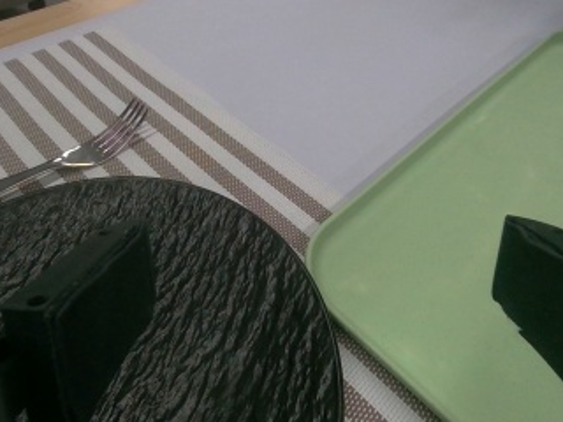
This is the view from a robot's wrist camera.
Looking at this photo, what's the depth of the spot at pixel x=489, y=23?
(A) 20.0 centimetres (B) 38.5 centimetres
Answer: B
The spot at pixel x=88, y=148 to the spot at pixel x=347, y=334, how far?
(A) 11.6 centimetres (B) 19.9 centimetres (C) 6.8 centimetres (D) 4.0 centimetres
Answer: B
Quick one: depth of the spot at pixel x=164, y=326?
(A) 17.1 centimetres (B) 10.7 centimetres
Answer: A
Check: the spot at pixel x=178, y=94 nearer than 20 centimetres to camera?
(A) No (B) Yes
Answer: A
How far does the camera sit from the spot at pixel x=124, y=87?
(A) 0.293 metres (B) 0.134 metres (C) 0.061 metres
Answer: A
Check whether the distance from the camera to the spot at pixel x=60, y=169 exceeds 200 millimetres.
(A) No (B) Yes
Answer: B
